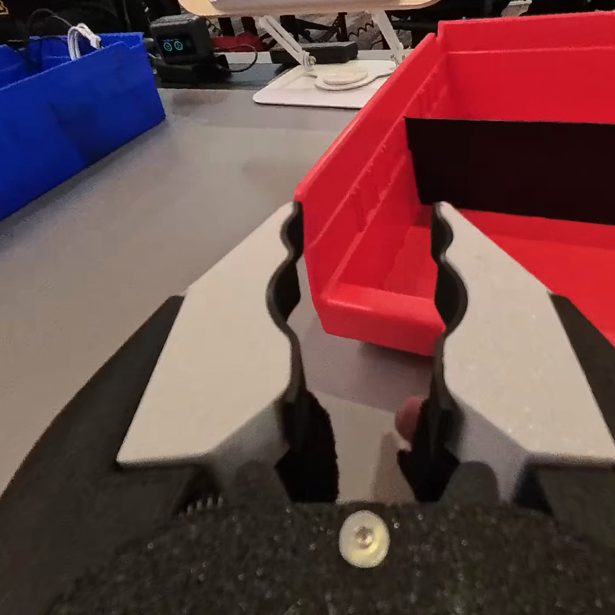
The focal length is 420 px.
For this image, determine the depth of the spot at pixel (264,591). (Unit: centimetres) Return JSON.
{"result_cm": 5.2}
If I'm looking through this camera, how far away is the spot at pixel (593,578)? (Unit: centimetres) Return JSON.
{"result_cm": 4.7}
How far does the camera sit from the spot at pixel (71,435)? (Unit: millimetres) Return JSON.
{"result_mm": 75}
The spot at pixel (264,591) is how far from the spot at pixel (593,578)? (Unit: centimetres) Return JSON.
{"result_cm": 3.6}
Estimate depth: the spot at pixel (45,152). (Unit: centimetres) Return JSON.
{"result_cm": 45.6}
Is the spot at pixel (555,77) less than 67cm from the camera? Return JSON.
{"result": true}
